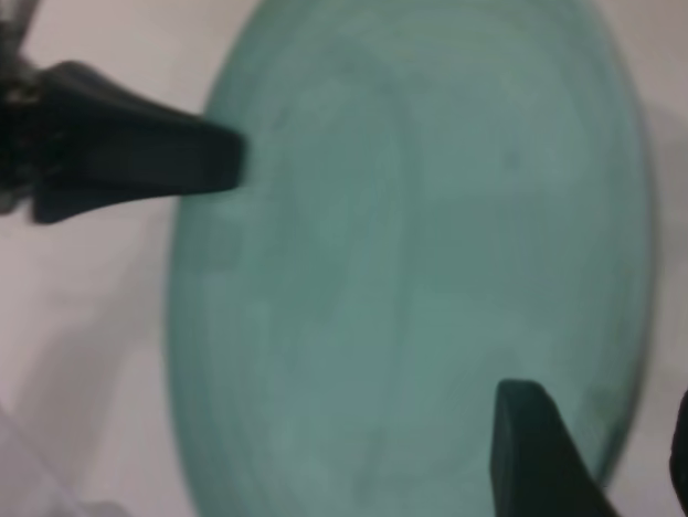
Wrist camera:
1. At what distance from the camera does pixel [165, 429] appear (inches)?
Around 15.9 in.
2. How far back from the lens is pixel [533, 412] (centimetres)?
Around 11.0 cm.
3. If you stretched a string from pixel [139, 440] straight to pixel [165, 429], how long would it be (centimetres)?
Around 2.6 cm.
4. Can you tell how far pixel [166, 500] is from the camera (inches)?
Around 15.4 in.
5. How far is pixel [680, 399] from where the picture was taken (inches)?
Around 9.4 in.
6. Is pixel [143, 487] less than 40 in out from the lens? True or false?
True.
